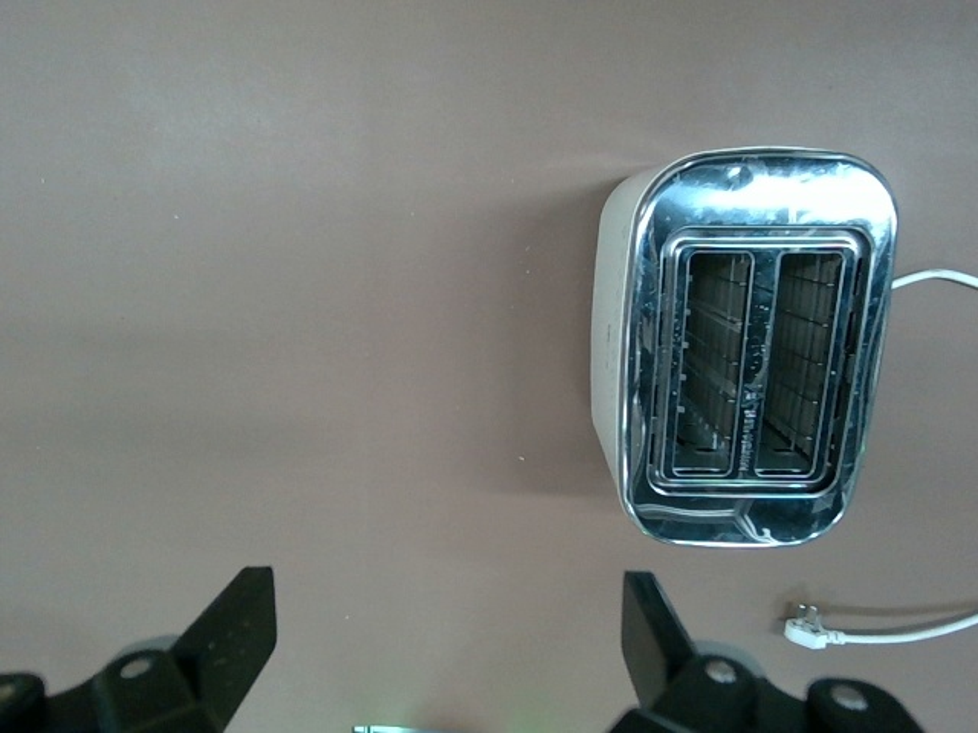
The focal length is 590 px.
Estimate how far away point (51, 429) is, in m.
0.578
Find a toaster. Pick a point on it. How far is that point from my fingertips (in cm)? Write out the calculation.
Where the fingertips would meet: at (453, 584), depth ≈ 16.4 cm
Toaster: at (749, 390), depth ≈ 36.1 cm
Forward = object depth − fingertip depth = 36.1 − 16.4 = 19.7 cm
Right of the fingertips ≈ 16.8 cm
Down from the fingertips ≈ -4.7 cm
Total distance = √(forward² + right² + down²) = √(19.7² + 16.8² + (-4.7)²) = 26.3 cm
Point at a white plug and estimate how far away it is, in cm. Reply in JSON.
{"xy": [807, 626], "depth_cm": 58.7}
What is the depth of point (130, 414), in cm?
57.1
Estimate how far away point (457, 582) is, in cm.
60.6
